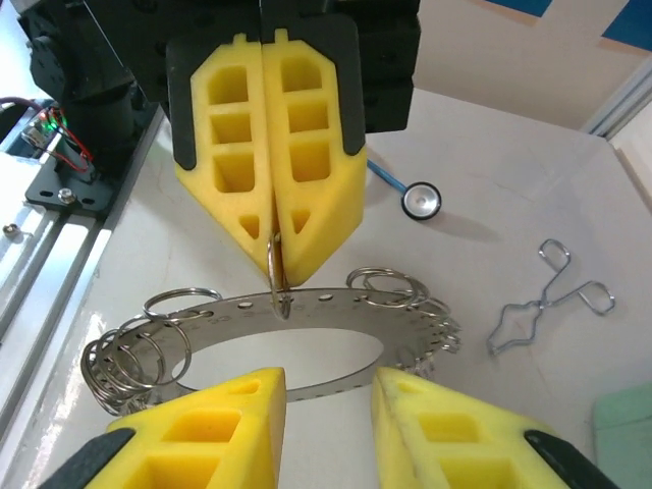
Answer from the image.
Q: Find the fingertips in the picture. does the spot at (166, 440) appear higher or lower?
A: Lower
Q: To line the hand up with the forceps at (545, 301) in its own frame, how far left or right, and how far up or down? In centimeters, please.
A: Right by 24.0 cm / down by 18.0 cm
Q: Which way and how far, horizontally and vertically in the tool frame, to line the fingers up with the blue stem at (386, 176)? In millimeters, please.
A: Right by 70 mm / down by 72 mm
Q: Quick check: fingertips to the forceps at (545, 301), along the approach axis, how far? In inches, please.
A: Approximately 11.7 in
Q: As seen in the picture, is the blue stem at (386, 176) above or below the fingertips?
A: Above
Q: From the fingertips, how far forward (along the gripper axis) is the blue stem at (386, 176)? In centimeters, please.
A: Approximately 40.1 cm
